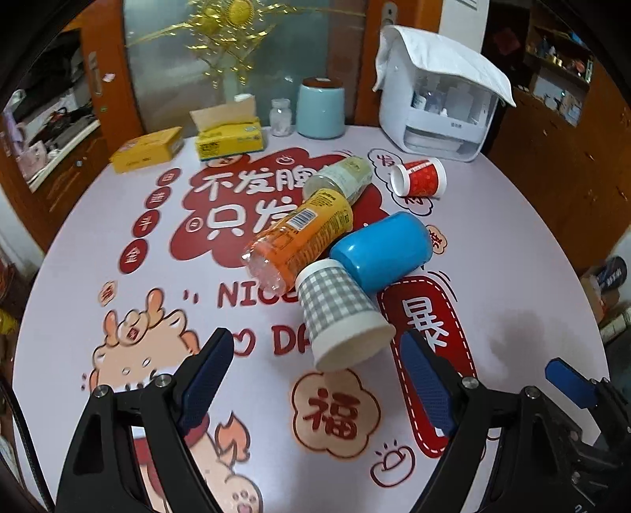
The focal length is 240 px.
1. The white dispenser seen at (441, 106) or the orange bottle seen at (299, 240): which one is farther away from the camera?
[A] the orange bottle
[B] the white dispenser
B
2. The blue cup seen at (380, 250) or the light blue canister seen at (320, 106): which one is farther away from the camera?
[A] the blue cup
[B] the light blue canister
B
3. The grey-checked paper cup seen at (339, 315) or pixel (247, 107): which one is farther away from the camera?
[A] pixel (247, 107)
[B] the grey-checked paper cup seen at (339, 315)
A
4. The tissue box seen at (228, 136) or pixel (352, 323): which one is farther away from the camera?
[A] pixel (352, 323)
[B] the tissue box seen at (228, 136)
B
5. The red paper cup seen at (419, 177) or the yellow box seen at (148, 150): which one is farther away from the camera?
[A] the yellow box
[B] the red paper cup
A
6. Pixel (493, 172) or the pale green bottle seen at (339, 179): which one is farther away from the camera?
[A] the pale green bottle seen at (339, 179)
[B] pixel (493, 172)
B
